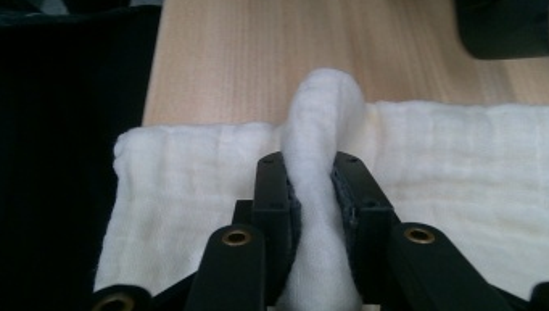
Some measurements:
> Could you estimate how far point column 169, row 118 is from the camera, in inches? Use a full sentence.
The camera is separated from point column 169, row 118 by 5.2 inches.
> Tell me which of point column 364, row 132 and point column 353, row 273 is more distant from the lens. Use a full sentence.
Comparing point column 353, row 273 and point column 364, row 132, the more distant object is point column 364, row 132.
> How far are point column 364, row 132 and point column 412, row 66 from each other, in inches? Use a full sentence.
The Euclidean distance from point column 364, row 132 to point column 412, row 66 measures 2.0 inches.
> Which is farther from the spot the photo was taken from, point column 396, row 260 or point column 127, row 197? Use a full sentence.
Of the two, point column 396, row 260 and point column 127, row 197, the farther is point column 127, row 197.
> 5 inches — is point column 127, row 108 closer than that to the camera?
No
> Along the viewing direction, how far away is point column 412, row 66, in inches? Use a full sentence.
The depth of point column 412, row 66 is 5.3 inches.
> Quick check: how far is point column 127, row 108 from point column 353, row 273, in inches? Use a full sentence.
The distance separating point column 127, row 108 and point column 353, row 273 is roughly 7.5 inches.
